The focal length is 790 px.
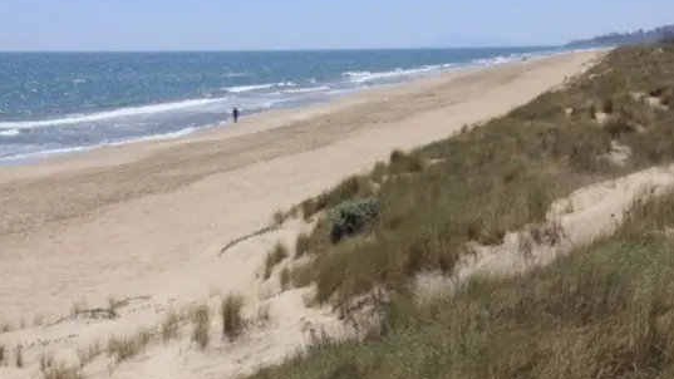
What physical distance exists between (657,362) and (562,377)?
1.67 ft

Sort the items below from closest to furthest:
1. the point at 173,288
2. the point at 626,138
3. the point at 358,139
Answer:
1. the point at 173,288
2. the point at 626,138
3. the point at 358,139

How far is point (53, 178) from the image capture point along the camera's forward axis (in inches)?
908

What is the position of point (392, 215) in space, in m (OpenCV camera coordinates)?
(0.71, 0.33, 10.15)

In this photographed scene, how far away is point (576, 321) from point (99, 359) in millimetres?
4830

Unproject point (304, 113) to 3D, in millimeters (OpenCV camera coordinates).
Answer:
(-1718, -3999, 41835)

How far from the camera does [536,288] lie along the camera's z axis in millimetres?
5063

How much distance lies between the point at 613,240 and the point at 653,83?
15586 mm

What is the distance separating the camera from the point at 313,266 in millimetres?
9062

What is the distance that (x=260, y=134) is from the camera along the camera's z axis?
32.6 metres

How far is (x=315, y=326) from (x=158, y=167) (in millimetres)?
18312

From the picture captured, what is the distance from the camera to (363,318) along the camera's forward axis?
22.3ft

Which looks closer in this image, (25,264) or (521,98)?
(25,264)

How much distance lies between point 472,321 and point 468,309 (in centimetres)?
39

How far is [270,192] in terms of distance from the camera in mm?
18600

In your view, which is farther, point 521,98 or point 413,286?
point 521,98

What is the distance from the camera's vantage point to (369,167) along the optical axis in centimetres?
1994

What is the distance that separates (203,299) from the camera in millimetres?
9992

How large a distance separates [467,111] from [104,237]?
2145 centimetres

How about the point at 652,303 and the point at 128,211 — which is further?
the point at 128,211

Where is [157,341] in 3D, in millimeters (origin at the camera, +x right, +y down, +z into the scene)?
(-1716, 1458, 7573)

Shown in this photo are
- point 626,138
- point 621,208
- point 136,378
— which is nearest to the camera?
point 136,378

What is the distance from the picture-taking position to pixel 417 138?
26.1 meters
